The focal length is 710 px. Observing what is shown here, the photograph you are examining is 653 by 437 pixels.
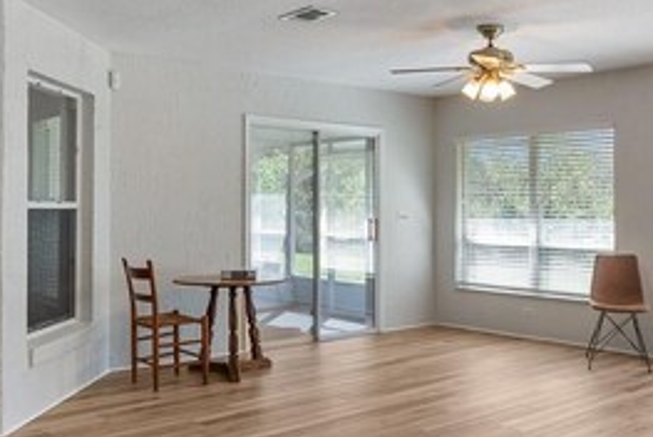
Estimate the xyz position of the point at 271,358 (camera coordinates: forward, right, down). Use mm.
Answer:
(6458, -475, 1280)

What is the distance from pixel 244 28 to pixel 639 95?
356 centimetres

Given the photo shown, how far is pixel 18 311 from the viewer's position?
4.42m

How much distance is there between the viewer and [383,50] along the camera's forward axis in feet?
18.9

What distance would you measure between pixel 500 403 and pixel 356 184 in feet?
11.1

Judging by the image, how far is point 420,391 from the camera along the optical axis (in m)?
5.13

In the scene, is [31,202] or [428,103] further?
[428,103]

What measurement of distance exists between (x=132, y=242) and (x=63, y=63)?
1575 mm

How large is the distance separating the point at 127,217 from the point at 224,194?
2.98 feet

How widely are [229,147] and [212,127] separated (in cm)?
23

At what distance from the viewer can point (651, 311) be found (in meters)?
6.15

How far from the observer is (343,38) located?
5.37 metres

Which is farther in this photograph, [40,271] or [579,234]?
[579,234]

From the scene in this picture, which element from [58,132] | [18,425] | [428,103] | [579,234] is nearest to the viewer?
[18,425]

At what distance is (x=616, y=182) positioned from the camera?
6.41 metres

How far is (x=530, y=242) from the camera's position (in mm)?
7231

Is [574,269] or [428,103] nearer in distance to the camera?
[574,269]

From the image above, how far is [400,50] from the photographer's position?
18.9 feet

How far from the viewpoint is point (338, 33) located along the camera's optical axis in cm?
522

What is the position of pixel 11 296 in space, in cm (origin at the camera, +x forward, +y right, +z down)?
(434, -184, 47)

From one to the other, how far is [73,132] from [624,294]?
15.4ft

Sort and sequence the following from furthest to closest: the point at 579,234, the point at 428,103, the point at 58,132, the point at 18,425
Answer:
the point at 428,103, the point at 579,234, the point at 58,132, the point at 18,425

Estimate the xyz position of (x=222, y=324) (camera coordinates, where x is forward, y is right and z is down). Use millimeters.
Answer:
(6489, -921, 964)
